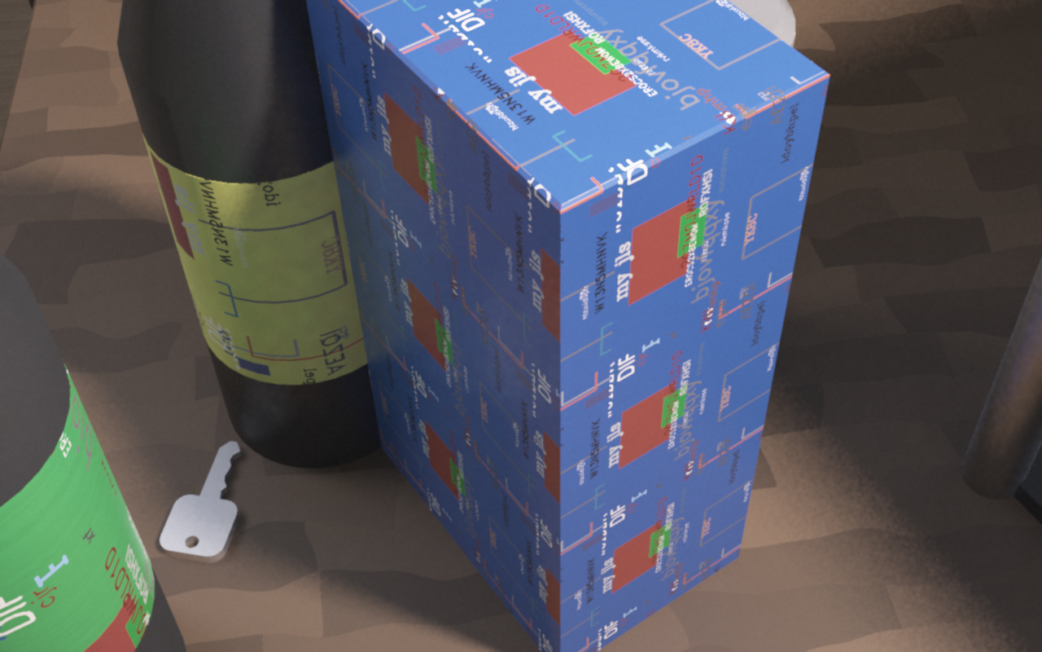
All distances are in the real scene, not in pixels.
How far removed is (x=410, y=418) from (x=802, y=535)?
0.117 meters

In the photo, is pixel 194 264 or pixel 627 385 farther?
pixel 194 264

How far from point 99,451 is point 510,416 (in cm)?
9.0

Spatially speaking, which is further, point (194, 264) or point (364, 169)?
point (194, 264)

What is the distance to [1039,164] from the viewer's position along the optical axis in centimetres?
48.2

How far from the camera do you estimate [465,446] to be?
1.094 ft

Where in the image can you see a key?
(204, 515)

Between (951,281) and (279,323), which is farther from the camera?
(951,281)

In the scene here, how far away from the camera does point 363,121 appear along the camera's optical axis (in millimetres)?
289

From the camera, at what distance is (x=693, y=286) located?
269 millimetres

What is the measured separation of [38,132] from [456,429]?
0.845 ft

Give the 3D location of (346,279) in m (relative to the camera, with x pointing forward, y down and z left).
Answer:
(0.349, -0.012, 0.045)

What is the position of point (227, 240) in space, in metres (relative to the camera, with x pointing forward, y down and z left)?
(0.331, -0.021, 0.072)

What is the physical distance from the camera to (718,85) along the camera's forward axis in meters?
0.248

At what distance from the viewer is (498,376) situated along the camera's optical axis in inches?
11.42

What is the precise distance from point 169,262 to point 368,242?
158 mm

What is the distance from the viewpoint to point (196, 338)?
1.432 feet

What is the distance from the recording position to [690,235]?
25.7 centimetres
